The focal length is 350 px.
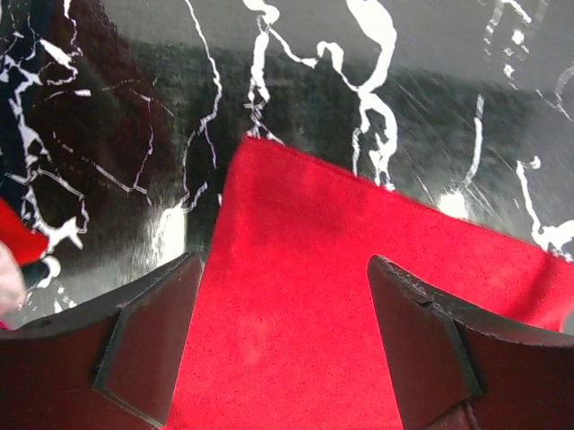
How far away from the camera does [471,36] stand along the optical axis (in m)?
0.15

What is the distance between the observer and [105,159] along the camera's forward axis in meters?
0.15

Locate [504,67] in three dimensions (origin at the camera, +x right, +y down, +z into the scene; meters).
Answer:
(0.094, -0.066, 0.150)

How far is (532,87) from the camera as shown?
154 millimetres

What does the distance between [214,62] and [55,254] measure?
0.12 meters

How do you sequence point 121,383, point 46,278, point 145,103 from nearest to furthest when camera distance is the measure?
point 121,383 < point 145,103 < point 46,278

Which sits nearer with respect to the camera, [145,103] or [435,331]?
[435,331]

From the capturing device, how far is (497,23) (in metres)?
0.14

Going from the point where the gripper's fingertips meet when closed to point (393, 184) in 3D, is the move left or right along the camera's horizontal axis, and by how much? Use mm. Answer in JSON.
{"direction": "right", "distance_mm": 51}

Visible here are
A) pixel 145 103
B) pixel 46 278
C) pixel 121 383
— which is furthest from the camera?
pixel 46 278

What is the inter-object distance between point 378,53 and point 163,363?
0.14 metres

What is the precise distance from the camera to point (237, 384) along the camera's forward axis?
18.6 centimetres

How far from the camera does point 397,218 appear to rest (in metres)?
0.17

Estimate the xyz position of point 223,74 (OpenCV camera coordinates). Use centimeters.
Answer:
(-2.7, -5.9, 14.3)

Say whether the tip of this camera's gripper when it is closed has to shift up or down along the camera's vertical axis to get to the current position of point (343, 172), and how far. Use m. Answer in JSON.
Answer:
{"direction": "up", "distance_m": 0.040}

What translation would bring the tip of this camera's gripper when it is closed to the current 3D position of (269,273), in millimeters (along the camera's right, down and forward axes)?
(-7, 8, 21)

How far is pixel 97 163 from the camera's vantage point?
151 millimetres

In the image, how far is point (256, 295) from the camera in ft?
0.56

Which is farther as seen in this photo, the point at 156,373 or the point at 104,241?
the point at 104,241

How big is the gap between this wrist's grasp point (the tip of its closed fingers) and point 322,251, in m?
0.03

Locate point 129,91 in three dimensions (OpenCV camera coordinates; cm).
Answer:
(-6.5, -5.2, 14.3)

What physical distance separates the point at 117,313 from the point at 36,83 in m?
0.11

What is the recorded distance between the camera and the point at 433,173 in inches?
6.39

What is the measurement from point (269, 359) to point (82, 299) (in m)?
0.10

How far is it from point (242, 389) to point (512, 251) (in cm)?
15.8

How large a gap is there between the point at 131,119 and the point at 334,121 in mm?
87

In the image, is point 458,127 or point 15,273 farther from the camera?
point 458,127
